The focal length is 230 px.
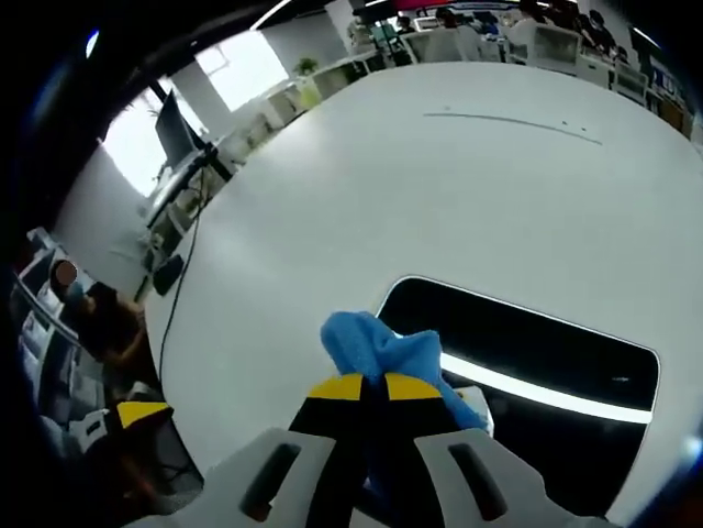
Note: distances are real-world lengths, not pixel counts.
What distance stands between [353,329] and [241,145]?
500.2 cm

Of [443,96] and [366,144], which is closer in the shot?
[366,144]

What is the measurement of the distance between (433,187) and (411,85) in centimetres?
46.8

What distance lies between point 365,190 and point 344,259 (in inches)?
3.58

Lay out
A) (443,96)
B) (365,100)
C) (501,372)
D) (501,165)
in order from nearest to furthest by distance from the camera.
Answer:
(501,372), (501,165), (443,96), (365,100)

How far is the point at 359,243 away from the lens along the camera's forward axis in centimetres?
20.5

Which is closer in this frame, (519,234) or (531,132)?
(519,234)

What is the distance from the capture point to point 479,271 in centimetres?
15.0

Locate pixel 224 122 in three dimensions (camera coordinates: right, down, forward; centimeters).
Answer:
(-275.9, -286.5, 326.9)

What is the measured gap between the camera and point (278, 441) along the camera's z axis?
0.170ft

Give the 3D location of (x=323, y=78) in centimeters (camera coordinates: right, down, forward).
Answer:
(-67.0, -307.9, 278.9)

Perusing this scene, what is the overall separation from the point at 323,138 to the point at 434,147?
9.75 inches

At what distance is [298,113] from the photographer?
380.0 centimetres

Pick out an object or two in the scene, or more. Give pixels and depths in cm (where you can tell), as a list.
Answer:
- mirror (549, 353)
- cleaning cloth (379, 353): 11.1 cm
- table (460, 176): 20.7 cm

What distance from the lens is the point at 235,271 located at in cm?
26.1

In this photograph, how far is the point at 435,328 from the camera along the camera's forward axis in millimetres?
136

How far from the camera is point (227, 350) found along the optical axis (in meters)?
0.196

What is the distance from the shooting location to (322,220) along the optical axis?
24.4 centimetres
